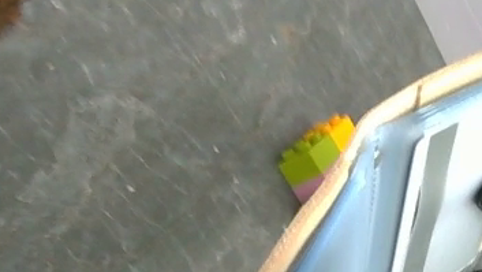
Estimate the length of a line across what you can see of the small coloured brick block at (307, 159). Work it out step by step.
Real span: about 4.3 cm
Opposite edges: (282, 172), (336, 145)
Apparent span = sqrt((336 - 282)^2 + (172 - 145)^2) = 60 px
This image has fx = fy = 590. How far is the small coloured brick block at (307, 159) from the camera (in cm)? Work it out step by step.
Distance = focal length * real span / apparent span = 590 * 4.3 / 60 = 42.3 cm
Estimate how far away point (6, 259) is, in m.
0.268
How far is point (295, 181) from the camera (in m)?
0.422
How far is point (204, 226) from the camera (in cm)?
35.9
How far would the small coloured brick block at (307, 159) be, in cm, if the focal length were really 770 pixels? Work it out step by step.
Distance = focal length * real span / apparent span = 770 * 4.3 / 60 = 55.2 cm
